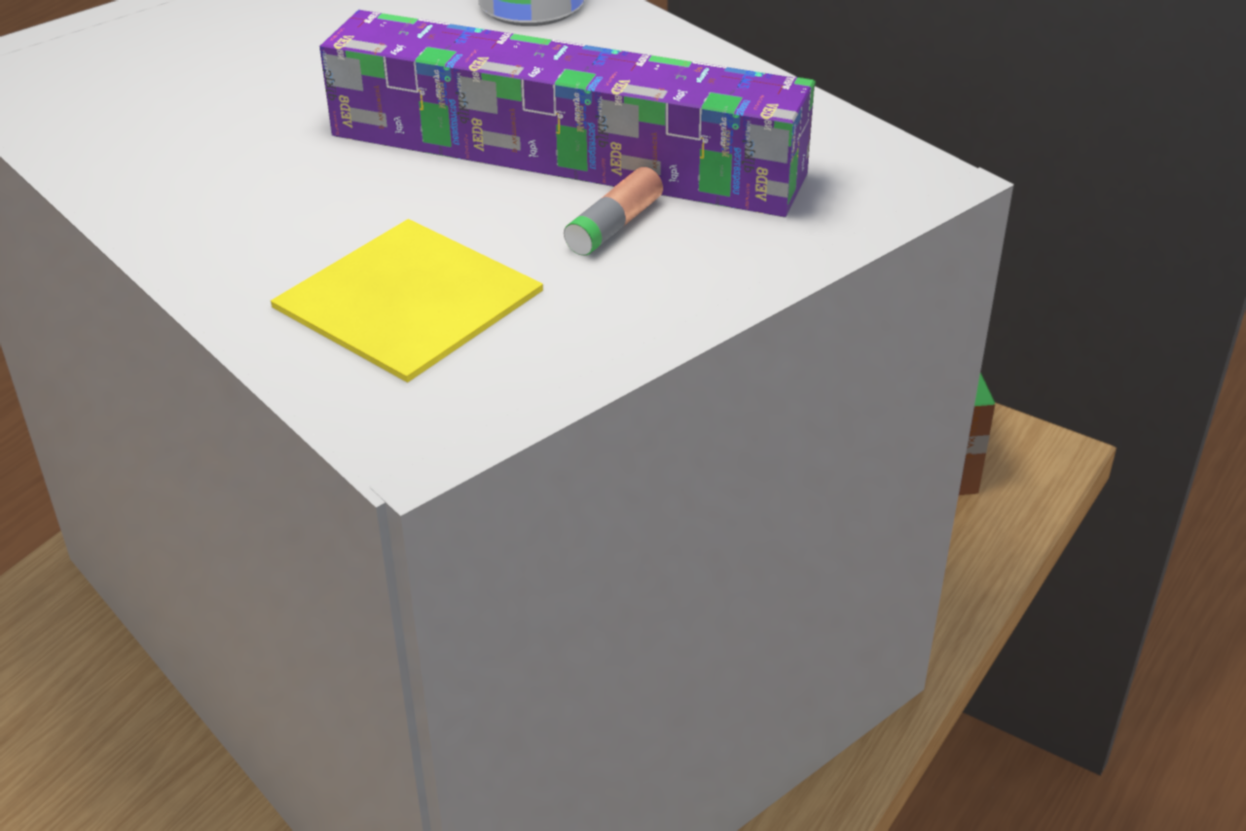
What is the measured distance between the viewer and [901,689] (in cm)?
83.4

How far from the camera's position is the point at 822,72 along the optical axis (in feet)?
4.34

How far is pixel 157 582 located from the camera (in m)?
0.79

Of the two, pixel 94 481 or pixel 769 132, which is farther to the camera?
pixel 94 481

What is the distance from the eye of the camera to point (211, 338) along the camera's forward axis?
574 mm

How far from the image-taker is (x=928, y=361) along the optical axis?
67.8 cm

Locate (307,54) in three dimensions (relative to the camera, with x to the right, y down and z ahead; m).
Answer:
(-0.149, -0.170, 0.745)

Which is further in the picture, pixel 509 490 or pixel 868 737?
pixel 868 737

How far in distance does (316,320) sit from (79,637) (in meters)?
0.40

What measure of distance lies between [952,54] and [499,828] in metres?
0.82

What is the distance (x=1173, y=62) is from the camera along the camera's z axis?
114.9 centimetres

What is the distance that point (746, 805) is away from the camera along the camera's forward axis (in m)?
0.78

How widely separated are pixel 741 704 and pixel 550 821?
0.11 m

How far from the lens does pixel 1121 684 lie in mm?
1515

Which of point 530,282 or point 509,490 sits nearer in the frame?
point 509,490

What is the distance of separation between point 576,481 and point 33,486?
1.56 m

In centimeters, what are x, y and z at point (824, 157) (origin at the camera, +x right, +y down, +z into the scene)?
(8.6, -11.0, 67.0)

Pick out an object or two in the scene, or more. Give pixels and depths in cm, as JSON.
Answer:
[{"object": "tile", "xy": [407, 299], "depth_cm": 58.6}]
